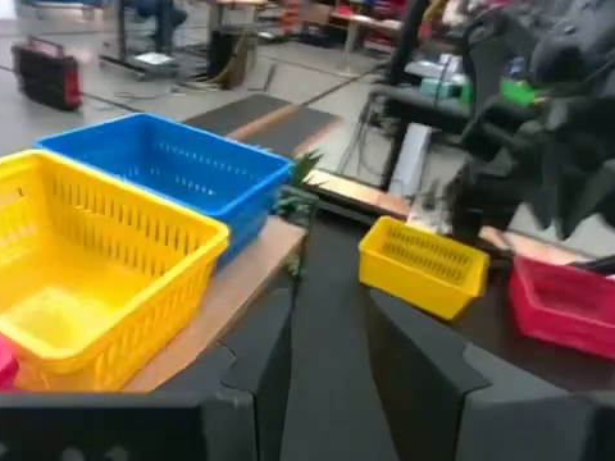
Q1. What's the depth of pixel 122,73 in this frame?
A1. 3926 millimeters

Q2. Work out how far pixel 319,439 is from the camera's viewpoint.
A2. 364 millimeters

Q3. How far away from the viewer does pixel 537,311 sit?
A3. 516 millimeters

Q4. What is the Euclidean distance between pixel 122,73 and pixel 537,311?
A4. 4303 millimeters

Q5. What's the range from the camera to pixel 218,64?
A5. 4193 millimeters

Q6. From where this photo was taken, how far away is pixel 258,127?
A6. 3361 millimeters

